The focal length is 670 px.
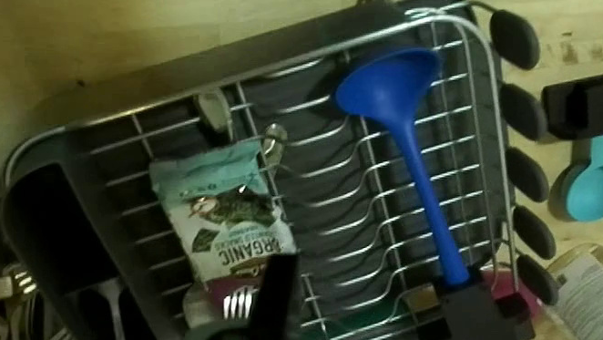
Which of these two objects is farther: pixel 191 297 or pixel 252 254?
pixel 191 297

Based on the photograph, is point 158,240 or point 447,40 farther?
point 158,240

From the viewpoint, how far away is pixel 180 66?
0.545m

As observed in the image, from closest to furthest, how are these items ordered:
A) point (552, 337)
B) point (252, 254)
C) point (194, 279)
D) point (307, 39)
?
point (307, 39) < point (252, 254) < point (194, 279) < point (552, 337)

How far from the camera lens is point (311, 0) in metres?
0.562

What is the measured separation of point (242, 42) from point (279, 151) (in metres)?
0.094

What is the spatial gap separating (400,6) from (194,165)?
0.673ft

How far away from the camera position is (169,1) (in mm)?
544

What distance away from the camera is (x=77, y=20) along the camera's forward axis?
0.539m

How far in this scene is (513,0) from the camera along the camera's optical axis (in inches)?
23.44

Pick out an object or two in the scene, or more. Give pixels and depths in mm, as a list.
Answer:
- blue ladle [424,177]: 554 mm
- snack packet [228,208]: 535 mm

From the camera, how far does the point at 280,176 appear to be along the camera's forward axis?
0.580 metres

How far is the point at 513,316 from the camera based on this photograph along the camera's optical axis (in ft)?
1.817

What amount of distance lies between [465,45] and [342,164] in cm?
14.6

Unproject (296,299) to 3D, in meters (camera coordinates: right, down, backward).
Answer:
(-0.001, 0.028, -0.143)

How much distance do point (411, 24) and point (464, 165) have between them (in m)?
0.170

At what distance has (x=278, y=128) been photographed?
564 mm

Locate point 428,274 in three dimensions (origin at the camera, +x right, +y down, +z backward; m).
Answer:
(0.129, 0.106, -0.664)
